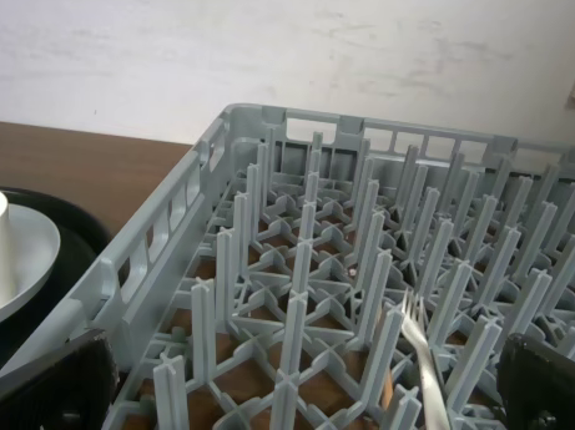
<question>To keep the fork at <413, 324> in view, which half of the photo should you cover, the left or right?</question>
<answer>Left</answer>
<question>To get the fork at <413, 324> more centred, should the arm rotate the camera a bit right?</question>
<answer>Yes</answer>
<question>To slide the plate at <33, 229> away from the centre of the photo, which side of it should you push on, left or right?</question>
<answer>Right</answer>
